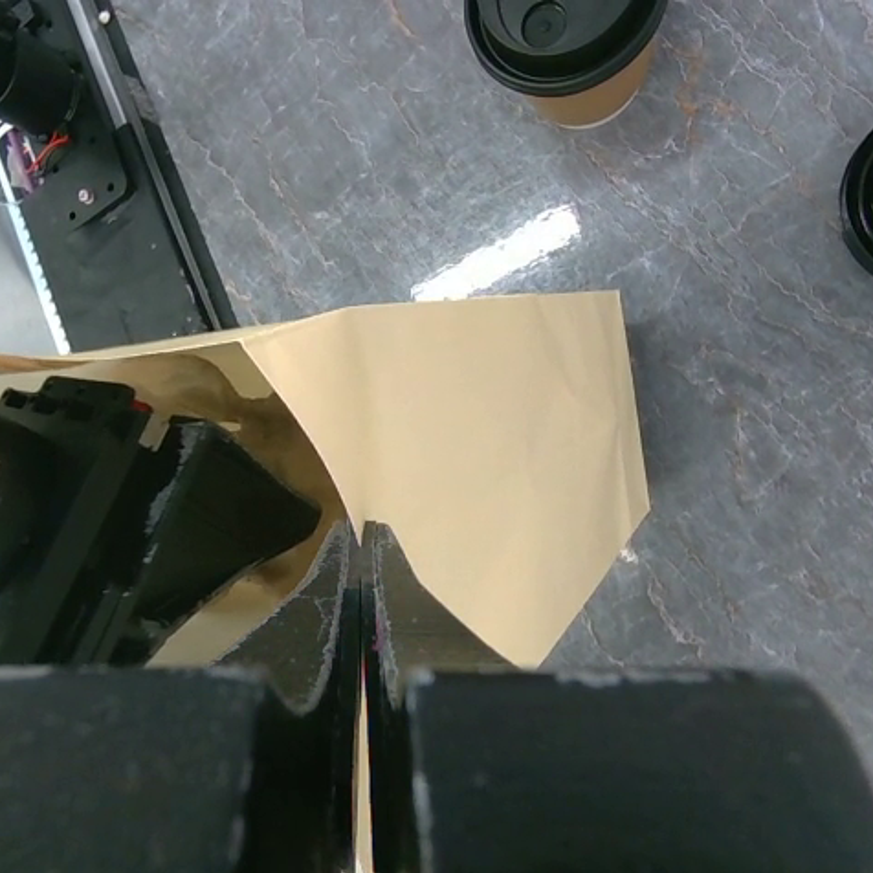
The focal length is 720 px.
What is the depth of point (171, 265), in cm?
50.5
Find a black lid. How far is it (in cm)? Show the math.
Position in the image: (545, 46)
Edges: (475, 48), (642, 48)
Apparent size = 642 - 475 = 167 px
Physical size ≈ 7.3 cm
Depth = focal length · physical size / apparent size = 720 · 7.3 / 167 = 31.5 cm
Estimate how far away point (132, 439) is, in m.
0.198
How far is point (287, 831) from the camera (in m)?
0.050
